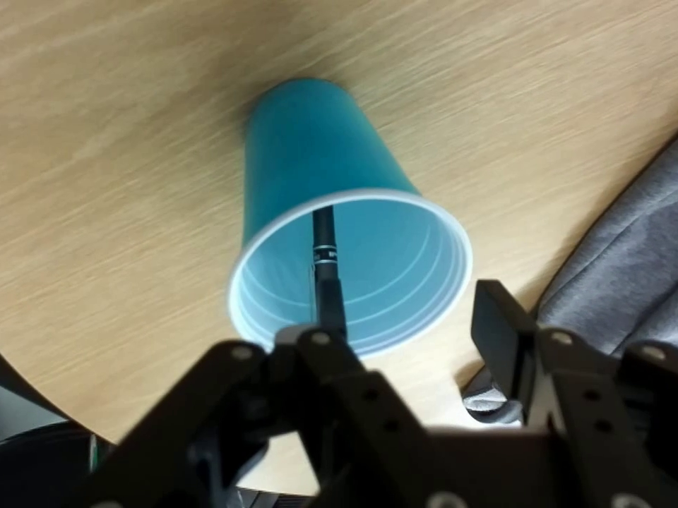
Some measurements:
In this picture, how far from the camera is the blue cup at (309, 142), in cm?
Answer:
approximately 20.6 cm
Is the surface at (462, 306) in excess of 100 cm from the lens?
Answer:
nope
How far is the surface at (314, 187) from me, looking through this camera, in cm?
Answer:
approximately 17.7 cm
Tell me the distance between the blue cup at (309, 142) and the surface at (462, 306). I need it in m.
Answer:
approximately 0.265 m
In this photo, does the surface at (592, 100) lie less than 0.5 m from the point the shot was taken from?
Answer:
yep
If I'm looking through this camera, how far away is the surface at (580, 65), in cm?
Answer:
approximately 29.2 cm
